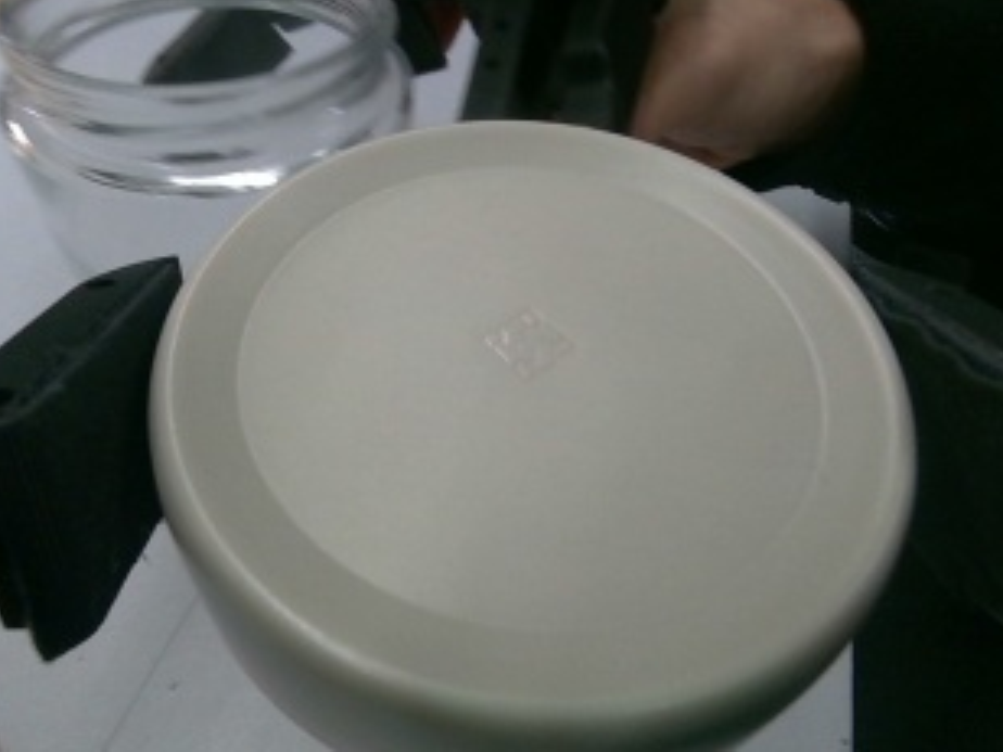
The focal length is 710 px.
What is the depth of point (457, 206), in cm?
9.0
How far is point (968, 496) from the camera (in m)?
0.073
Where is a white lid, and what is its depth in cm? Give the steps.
Pixel: (535, 421)
Edge pixels: (154, 436), (910, 436)
Size in pixels = 910 - 154 = 756 px
True size ≈ 7.7 cm
Depth = focal length · true size / size in pixels = 710 · 7.7 / 756 = 7.2 cm
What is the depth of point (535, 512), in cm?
6.8
